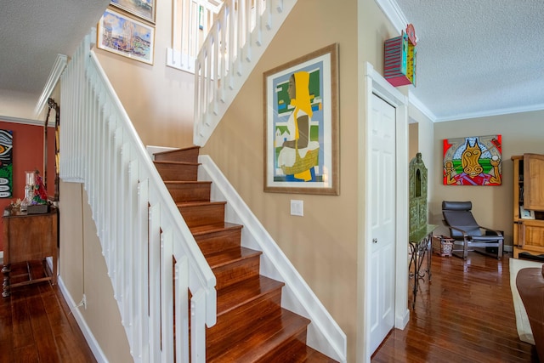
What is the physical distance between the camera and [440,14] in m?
2.25

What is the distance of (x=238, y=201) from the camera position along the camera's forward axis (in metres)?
2.40

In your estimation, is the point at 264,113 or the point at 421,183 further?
the point at 421,183

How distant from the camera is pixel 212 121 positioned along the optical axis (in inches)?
104

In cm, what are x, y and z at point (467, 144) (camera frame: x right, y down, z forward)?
(412, -79, 541)

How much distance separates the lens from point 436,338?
2.21 meters

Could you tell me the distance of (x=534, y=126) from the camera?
4863 mm

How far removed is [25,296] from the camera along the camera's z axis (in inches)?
117

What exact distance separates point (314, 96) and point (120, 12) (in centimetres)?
283

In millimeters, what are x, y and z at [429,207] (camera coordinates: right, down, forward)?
(3483, 563, 5656)

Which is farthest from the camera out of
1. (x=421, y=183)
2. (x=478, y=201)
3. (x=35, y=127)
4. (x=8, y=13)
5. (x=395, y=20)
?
(x=478, y=201)

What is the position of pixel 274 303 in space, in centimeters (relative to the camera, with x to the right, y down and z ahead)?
(2, 93, 195)

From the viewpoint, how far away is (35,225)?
3.14 meters

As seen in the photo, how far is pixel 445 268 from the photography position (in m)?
4.03

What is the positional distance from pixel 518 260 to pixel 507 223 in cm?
89

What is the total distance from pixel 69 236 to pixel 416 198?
13.6 feet

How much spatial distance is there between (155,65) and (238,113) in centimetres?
178

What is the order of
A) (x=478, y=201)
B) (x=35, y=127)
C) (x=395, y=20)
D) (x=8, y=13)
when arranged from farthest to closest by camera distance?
1. (x=478, y=201)
2. (x=35, y=127)
3. (x=395, y=20)
4. (x=8, y=13)

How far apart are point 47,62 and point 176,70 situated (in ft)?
4.74

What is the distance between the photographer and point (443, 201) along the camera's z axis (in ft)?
18.5

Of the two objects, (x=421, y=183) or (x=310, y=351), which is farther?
(x=421, y=183)

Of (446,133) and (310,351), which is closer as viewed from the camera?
(310,351)

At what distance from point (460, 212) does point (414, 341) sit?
13.2 feet
